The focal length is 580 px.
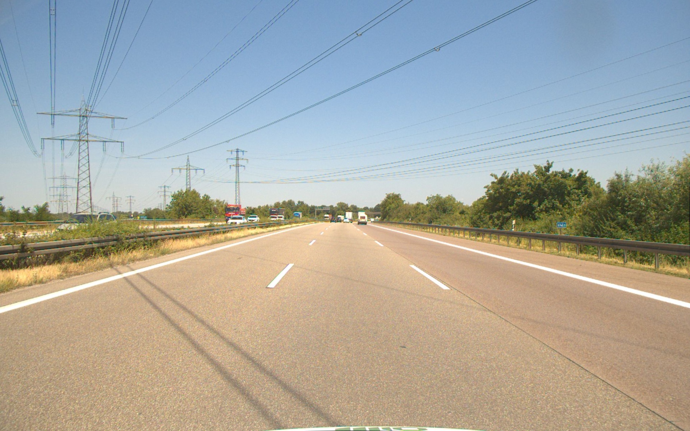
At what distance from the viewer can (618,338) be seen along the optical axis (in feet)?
24.4

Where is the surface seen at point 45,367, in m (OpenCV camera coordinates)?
(-3.09, 1.50, 5.87)

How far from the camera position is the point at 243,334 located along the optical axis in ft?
24.4

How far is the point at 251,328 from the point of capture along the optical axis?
7.87 m

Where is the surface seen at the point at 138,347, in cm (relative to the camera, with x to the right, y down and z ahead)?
(-245, 150, 670)

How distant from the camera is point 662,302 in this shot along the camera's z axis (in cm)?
1075

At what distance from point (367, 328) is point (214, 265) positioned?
35.9 ft

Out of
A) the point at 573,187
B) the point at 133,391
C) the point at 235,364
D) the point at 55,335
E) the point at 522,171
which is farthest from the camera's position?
the point at 522,171

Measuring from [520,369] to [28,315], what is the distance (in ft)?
23.9

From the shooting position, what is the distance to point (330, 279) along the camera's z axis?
14.3 metres

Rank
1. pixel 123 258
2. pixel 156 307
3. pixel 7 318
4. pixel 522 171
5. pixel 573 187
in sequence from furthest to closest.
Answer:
pixel 522 171 → pixel 573 187 → pixel 123 258 → pixel 156 307 → pixel 7 318

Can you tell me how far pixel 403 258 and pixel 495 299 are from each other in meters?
10.3

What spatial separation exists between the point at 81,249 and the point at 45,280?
13.2ft

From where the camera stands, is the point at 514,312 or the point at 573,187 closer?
the point at 514,312

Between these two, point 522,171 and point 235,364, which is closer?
point 235,364

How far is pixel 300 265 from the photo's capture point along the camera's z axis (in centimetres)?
1790

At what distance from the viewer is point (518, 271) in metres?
16.5

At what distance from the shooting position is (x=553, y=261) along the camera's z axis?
67.3 feet

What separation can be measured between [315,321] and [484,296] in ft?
13.8

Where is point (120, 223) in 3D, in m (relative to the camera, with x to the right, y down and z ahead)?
(-7.99, 0.39, 20.12)

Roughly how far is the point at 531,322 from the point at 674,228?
1796cm

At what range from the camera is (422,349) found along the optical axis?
22.3 ft

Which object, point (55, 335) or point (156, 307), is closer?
point (55, 335)
